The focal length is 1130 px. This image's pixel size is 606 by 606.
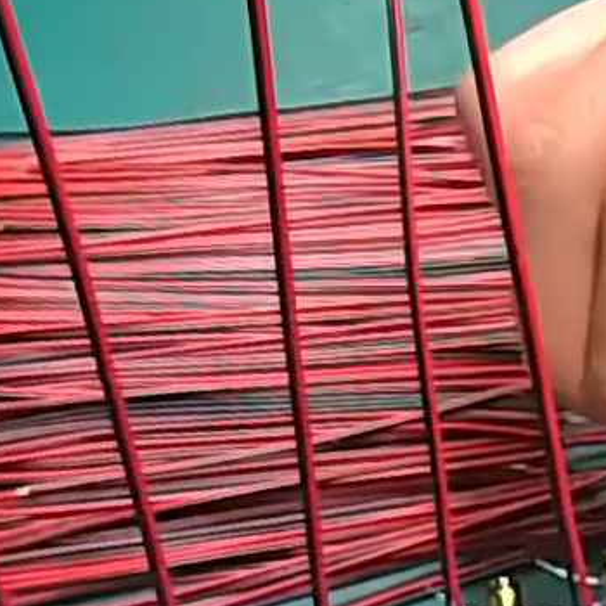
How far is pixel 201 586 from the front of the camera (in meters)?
0.20

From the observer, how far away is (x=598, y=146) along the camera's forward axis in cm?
13.5

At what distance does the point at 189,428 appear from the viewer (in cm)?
21.0

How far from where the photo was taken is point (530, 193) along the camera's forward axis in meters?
0.14
